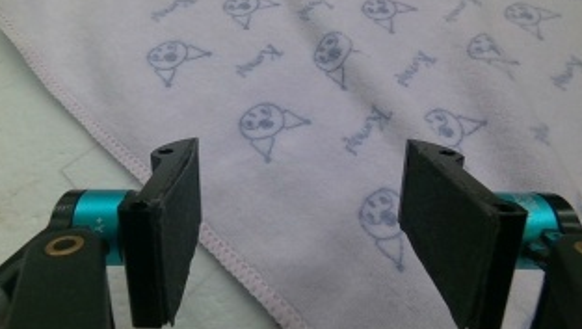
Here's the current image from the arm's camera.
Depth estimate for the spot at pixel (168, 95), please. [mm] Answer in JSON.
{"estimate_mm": 173}
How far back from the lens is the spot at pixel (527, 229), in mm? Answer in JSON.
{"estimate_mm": 80}
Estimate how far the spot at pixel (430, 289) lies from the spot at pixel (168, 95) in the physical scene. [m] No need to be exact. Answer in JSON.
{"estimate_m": 0.13}
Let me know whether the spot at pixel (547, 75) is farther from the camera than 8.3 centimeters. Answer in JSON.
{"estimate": true}
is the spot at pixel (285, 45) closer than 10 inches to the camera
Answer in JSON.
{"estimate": true}
